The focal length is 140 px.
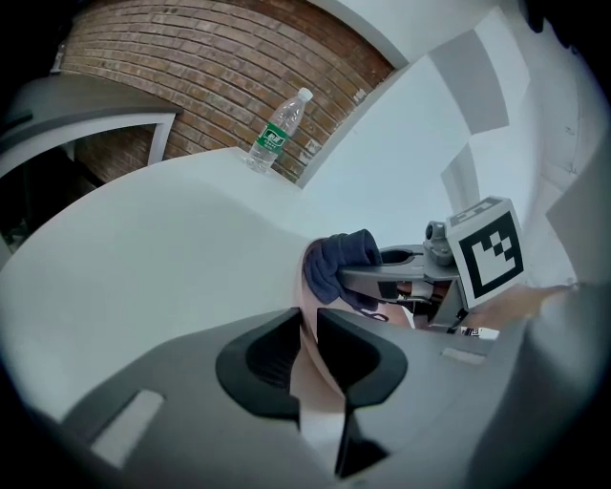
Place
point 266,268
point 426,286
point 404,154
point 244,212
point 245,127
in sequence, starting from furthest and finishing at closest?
point 245,127
point 404,154
point 244,212
point 266,268
point 426,286

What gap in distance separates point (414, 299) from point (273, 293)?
14.5 cm

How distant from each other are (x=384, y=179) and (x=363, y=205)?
132 mm

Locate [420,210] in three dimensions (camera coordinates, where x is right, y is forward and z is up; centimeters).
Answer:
(68.8, 73.9, 19.0)

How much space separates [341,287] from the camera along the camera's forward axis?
163mm

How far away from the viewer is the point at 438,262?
4.52 inches

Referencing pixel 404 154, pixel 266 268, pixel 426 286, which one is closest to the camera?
pixel 426 286

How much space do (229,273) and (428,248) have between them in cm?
21.3

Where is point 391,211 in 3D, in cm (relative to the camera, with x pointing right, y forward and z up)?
(36.9, 57.4, 13.2)

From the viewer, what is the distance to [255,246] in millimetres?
170

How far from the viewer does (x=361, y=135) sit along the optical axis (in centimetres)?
39.4

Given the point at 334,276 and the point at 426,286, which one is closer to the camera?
the point at 426,286

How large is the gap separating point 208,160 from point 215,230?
18.7 cm

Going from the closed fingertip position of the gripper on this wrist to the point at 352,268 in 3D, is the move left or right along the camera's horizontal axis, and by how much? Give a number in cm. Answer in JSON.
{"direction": "right", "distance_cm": 4.3}

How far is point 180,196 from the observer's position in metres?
0.135

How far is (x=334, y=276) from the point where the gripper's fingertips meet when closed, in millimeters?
62

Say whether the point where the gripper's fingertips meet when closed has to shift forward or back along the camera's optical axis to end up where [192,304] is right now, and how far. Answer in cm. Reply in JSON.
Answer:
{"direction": "back", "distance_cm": 2.6}

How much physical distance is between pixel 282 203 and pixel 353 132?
1.145 feet

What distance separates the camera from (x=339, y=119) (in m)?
0.501

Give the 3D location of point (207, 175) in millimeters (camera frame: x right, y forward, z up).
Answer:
(-163, 196, 109)

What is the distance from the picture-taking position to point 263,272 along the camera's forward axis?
15.2cm

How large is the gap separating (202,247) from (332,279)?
0.463 feet

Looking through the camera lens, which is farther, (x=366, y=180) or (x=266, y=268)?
(x=366, y=180)

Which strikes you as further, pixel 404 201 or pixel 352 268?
pixel 404 201

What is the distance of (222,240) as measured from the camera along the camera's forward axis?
14.3 cm

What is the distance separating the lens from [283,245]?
0.209 meters

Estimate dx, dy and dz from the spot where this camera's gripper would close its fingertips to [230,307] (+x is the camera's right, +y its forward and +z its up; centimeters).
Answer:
(-7.1, -0.6, 0.0)
